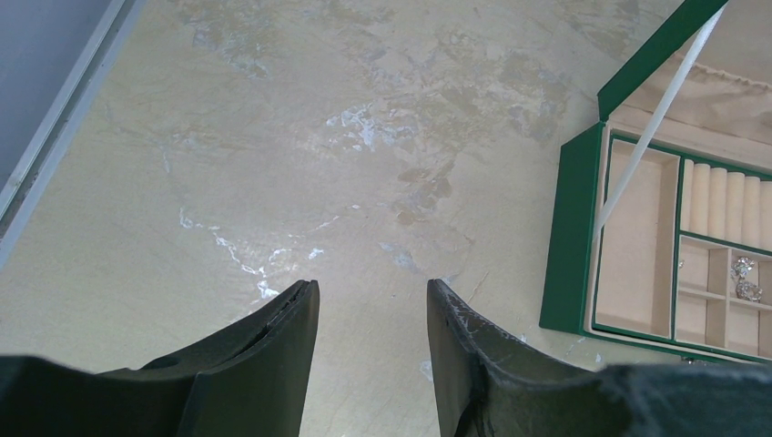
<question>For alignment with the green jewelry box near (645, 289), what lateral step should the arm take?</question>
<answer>21.0 cm to the right</answer>
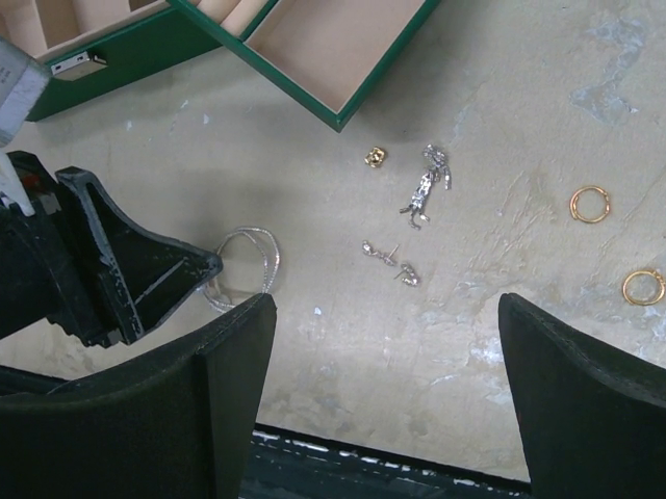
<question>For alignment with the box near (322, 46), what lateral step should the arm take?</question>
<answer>3.5 cm to the left</answer>
